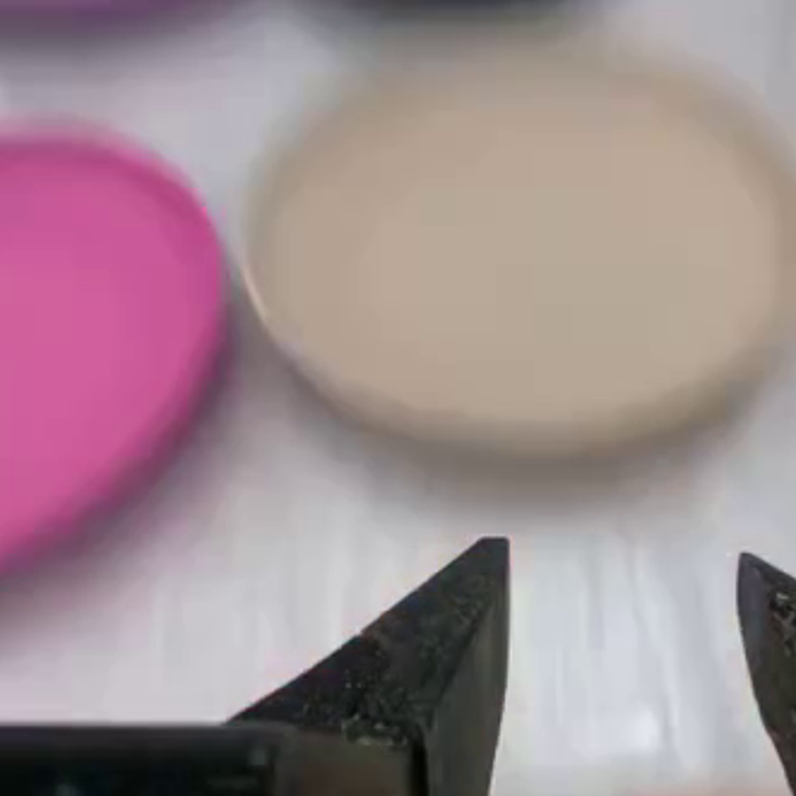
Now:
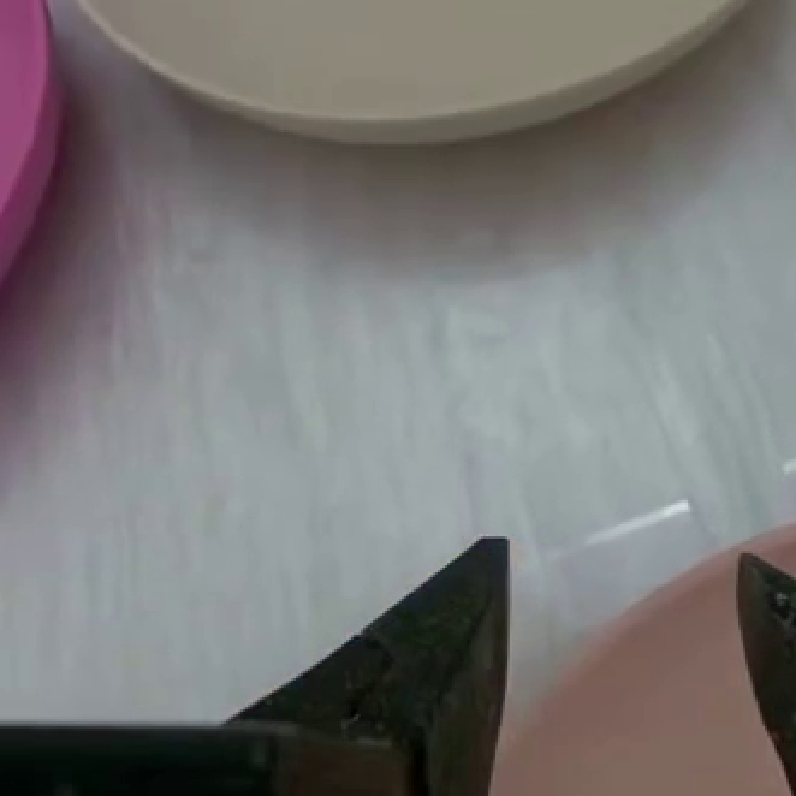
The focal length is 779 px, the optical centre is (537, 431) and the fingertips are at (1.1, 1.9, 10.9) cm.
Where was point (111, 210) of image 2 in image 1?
[229, 435]
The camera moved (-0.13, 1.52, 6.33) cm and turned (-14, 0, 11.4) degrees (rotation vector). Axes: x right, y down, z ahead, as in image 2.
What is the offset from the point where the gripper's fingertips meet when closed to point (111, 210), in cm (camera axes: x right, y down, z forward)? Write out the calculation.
Same point in image 1: (229, 435)
Lens distortion: small
With the camera's turn undone = (229, 435) rotated by (14, 0, -11.4) degrees = (211, 306)
Parallax in x = 211 − 111 = 100 px
Pixels from centre = 211 − 537 = -326 px
Depth = (focal length × move right − pixels from centre × move ahead) / parallax = (779 × (-0.13) − (-326) × 6.33) / 100 = (-101.27 − (-2063.58)) / 100 = 1962.31 / 100 = 19.6 cm
Right of the camera = (x − centre x) × depth / focal length = (111 − 537) × 19.6 / 779 = -10.7 cm
Down from the camera = (y − centre y) × depth / focal length = (210 − 431) × 19.6 / 779 = -5.6 cm
From the fingertips = (right, down, depth) − fingertips = (-10.7, -5.6, 19.6) − (1.1, 1.9, 10.9) = (-11.8, -7.5, 8.7) cm
Is that point where the fingertips would close? no
